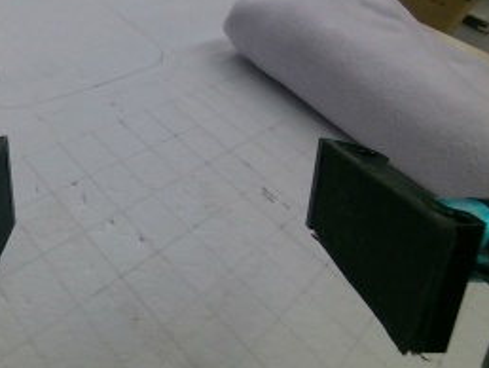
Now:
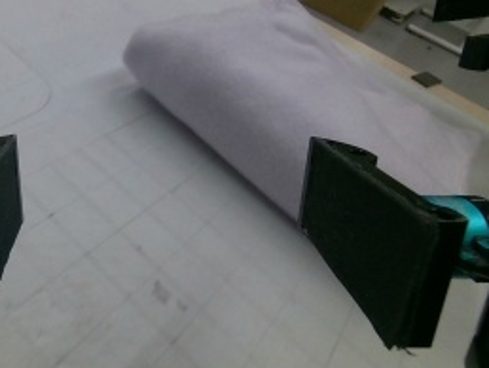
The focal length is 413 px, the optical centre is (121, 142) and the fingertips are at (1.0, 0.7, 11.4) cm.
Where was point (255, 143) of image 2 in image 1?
[345, 88]
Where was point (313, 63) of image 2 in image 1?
[397, 33]
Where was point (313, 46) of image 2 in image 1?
[397, 20]
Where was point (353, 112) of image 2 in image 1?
[438, 70]
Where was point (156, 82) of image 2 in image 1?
[254, 43]
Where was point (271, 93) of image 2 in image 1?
[360, 49]
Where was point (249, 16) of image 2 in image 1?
out of view
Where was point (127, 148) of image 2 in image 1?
[230, 96]
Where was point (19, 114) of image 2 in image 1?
[141, 66]
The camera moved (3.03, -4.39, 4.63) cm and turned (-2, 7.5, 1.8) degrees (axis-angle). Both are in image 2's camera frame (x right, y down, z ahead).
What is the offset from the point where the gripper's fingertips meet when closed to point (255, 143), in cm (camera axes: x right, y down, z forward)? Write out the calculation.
Match in image 1: (345, 88)
Lens distortion: small
Corrected for the turn = (345, 88) rotated by (2, -7.5, -1.8) degrees = (278, 71)
Shift in y = 71 - 143 = -72 px
Pixels from centre = 71 - 142 = -71 px
Depth = (focal length × move down - pixels from centre × move ahead) / shift = (413 × (-4.39) - (-71) × 4.63) / (-72) = (-1813.07 - (-328.73)) / (-72) = -1484.34 / (-72) = 20.6 cm
Right of the camera = (x - centre x) × depth / focal length = (255 - 121) × 20.6 / 413 = 6.7 cm
Down from the camera = (y - centre y) × depth / focal length = (143 - 142) × 20.6 / 413 = 0.0 cm
From the fingertips = (right, down, depth) - fingertips = (6.7, 0.0, 20.6) - (1.0, 0.7, 11.4) = (5.7, -0.7, 9.2) cm
Between the fingers? no
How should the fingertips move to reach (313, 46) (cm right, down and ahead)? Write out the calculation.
Match in image 1: (397, 20)
Lens distortion: small
Corrected for the turn = (397, 20) rotated by (2, -7.5, -1.8) degrees = (323, 6)
Shift in y = 6 - 46 = -40 px
Pixels from centre = 6 - 142 = -136 px
Depth = (focal length × move down - pixels from centre × move ahead) / shift = (413 × (-4.39) - (-136) × 4.63) / (-40) = (-1813.07 - (-629.68)) / (-40) = -1183.39 / (-40) = 29.6 cm
Right of the camera = (x - centre x) × depth / focal length = (313 - 121) × 29.6 / 413 = 13.8 cm
Down from the camera = (y - centre y) × depth / focal length = (46 - 142) × 29.6 / 413 = -6.9 cm
From the fingertips = (right, down, depth) - fingertips = (13.8, -6.9, 29.6) - (1.0, 0.7, 11.4) = (12.8, -7.6, 18.2) cm
Between the fingers? no
